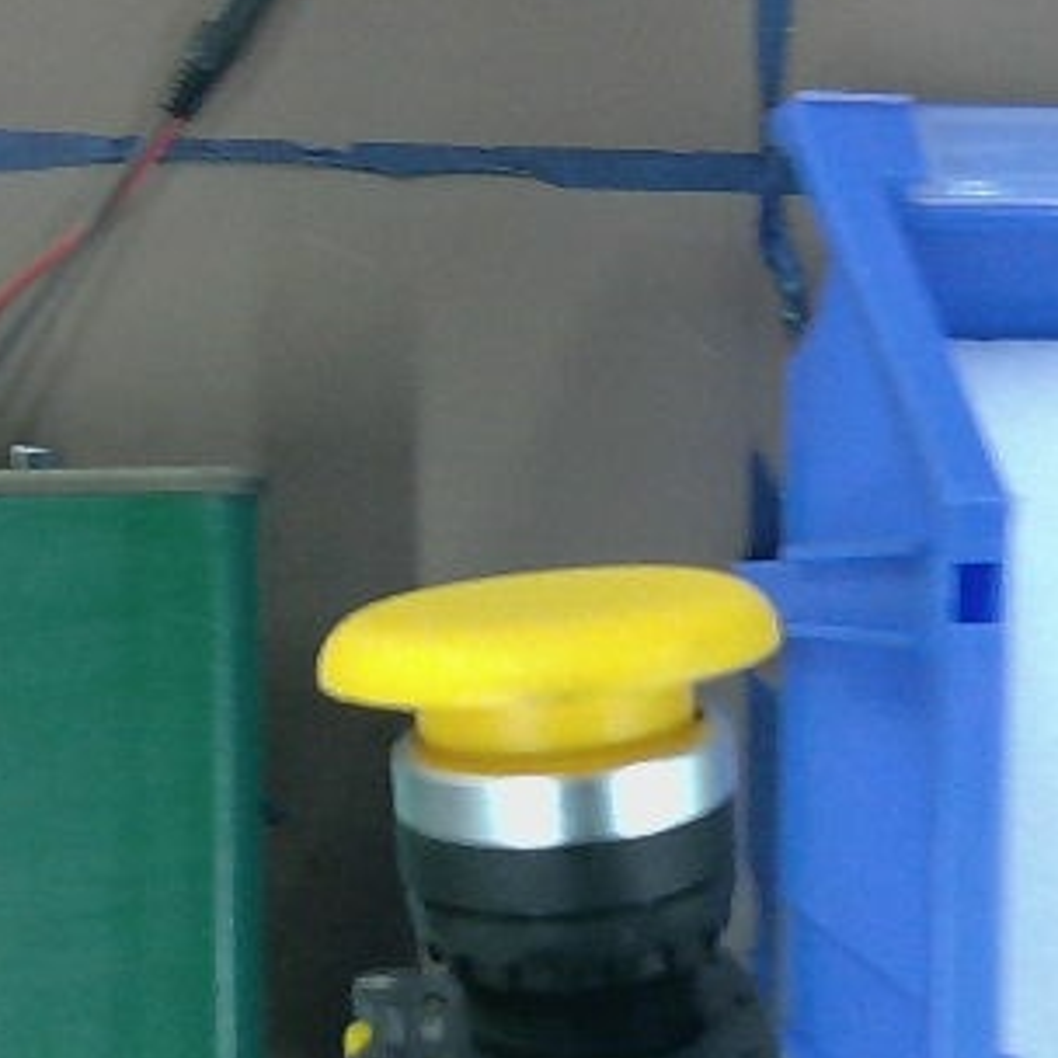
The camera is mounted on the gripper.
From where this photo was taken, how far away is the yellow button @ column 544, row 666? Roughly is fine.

The camera is 0.13 meters from the yellow button @ column 544, row 666.

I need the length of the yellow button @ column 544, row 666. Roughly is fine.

Maybe 0.04 meters.

